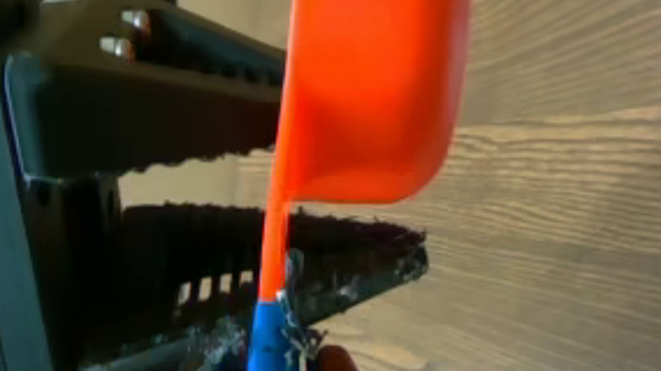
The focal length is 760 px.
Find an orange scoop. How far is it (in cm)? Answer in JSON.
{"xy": [379, 22], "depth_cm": 10.8}
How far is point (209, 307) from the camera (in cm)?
15.8
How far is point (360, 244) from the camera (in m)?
0.169
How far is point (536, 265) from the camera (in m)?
0.435
